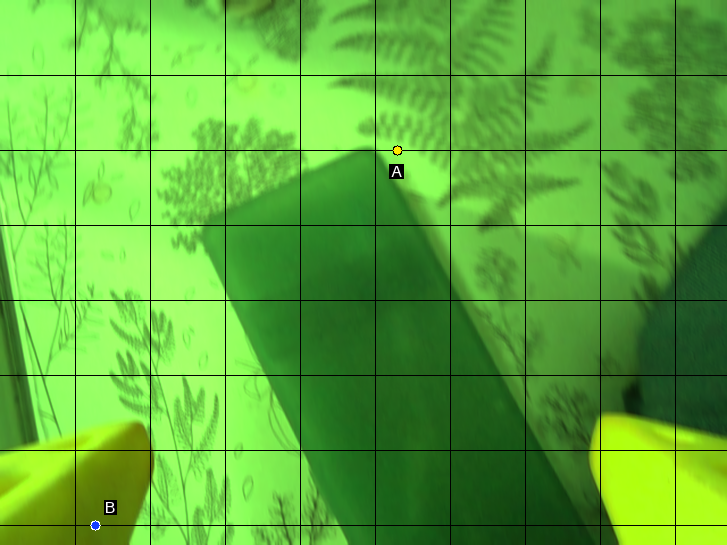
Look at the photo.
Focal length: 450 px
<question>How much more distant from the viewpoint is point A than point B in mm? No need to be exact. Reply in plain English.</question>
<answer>It's 104 mm farther away.</answer>
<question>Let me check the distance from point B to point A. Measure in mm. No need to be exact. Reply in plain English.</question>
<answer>It comes to 152 mm.</answer>
